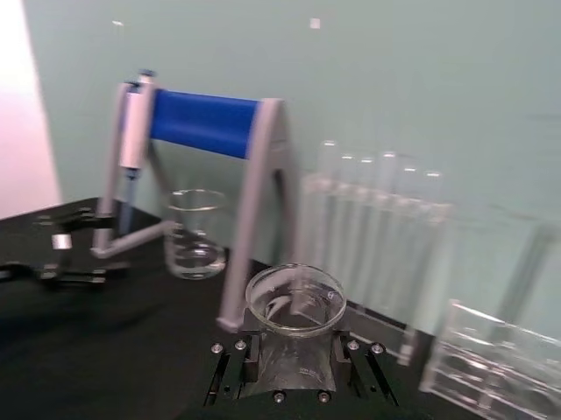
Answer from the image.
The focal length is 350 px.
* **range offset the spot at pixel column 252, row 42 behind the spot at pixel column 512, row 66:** 16 cm
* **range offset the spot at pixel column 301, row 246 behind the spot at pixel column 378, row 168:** 7 cm
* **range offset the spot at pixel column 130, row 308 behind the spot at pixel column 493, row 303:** 7 cm
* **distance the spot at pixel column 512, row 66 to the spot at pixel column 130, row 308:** 50 cm
